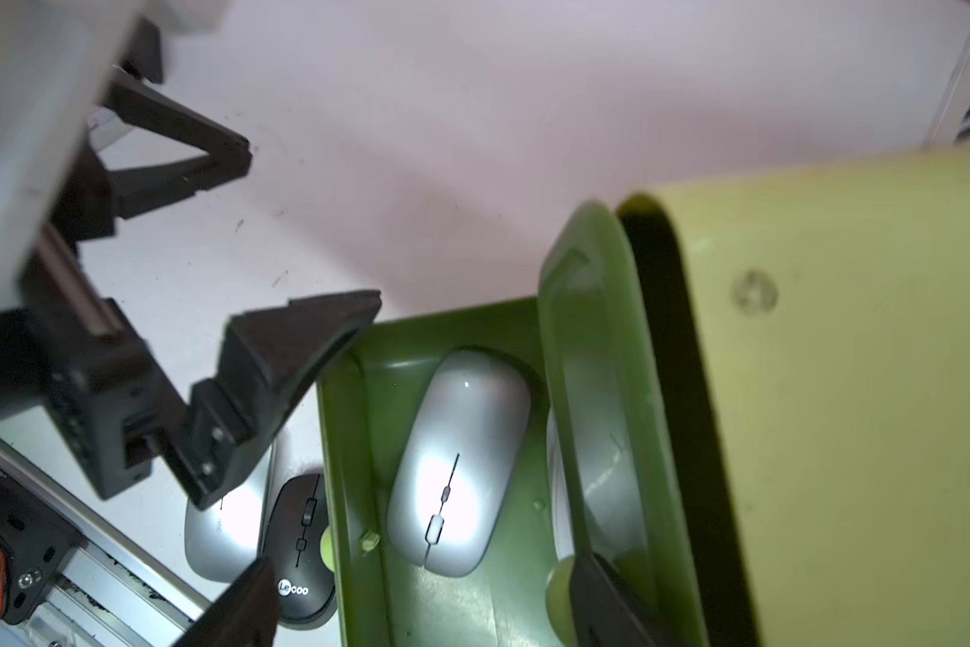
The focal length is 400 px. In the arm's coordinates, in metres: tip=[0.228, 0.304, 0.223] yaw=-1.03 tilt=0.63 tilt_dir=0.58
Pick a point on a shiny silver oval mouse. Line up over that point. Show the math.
Shiny silver oval mouse: pixel (458, 463)
Where the gripper would land: (440, 491)
Error right in the picture ~ 0.009 m
Error up in the picture ~ 0.015 m
Picture right, in the arm's axes = (cos(yaw), sin(yaw)) = (cos(-1.03), sin(-1.03)) = (0.515, -0.857)
Picture up, in the arm's axes = (-sin(yaw), cos(yaw)) = (0.857, 0.515)
Move = error right * picture right + error up * picture up = 0.009 * (0.515, -0.857) + 0.015 * (0.857, 0.515) = (0.017, 0.000) m
New position = tip + move = (0.228, 0.304) + (0.017, 0.000) = (0.245, 0.304) m
Distance to move = sqrt(0.017**2 + 0.000**2) = 0.017 m
Lined up before moving (within 0.02 m)? 0.017 < 0.02, so yes
